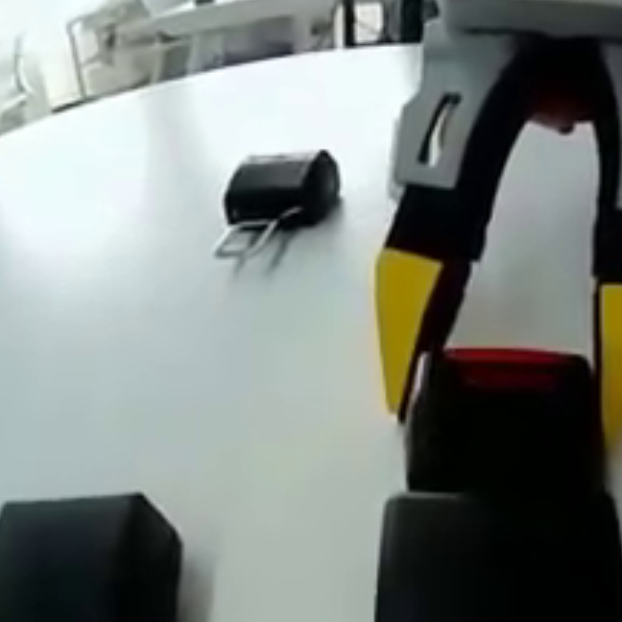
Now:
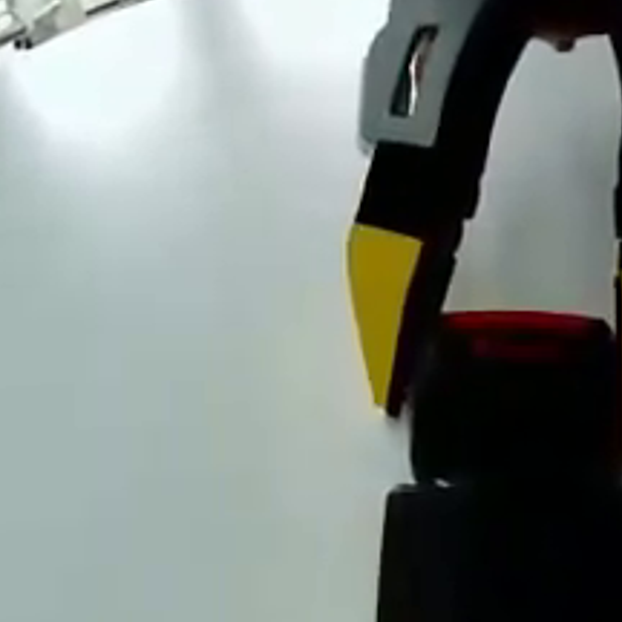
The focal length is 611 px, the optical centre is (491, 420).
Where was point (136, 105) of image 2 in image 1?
[13, 213]
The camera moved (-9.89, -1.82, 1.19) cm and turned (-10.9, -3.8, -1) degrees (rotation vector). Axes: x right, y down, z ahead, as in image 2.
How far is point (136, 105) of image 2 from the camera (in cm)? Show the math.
Same point in image 1: (13, 213)
Lens distortion: too large to triangulate
Depth ≈ 29.9 cm
